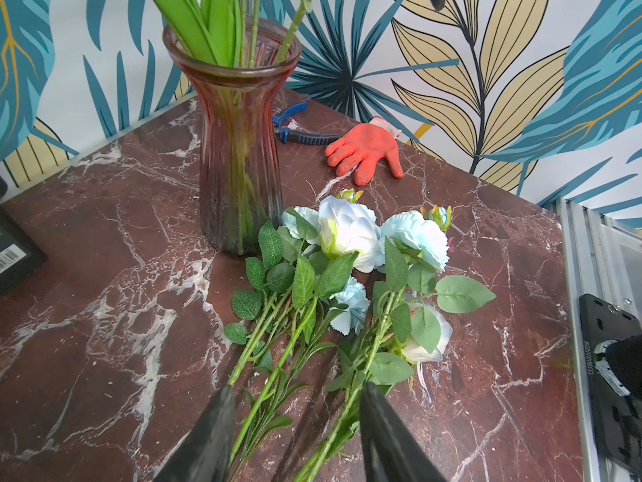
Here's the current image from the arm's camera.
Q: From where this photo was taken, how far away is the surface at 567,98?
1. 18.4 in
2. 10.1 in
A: 1. 18.4 in
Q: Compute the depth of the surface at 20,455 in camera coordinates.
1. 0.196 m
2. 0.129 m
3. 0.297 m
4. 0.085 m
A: 1. 0.196 m
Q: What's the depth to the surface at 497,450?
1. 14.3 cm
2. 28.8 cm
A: 2. 28.8 cm
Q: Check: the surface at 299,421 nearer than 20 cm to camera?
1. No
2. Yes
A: 1. No
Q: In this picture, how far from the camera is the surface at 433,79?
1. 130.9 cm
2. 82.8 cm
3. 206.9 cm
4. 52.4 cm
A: 4. 52.4 cm
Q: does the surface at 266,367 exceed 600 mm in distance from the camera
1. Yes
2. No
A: 2. No
